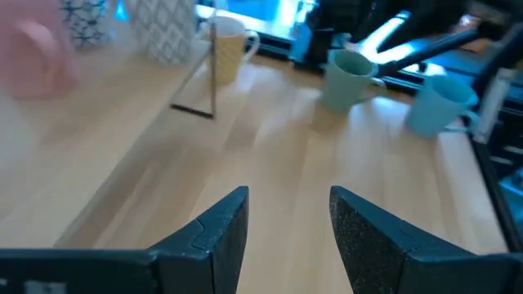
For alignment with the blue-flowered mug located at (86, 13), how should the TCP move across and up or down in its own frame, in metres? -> 0.218 m left, then 0.101 m up
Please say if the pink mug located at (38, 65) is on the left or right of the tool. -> left
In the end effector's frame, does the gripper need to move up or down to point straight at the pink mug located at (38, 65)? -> up
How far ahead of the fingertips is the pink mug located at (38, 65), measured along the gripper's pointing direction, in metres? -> 0.169 m
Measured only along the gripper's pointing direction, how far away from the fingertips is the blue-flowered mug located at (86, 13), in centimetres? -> 24.4 cm
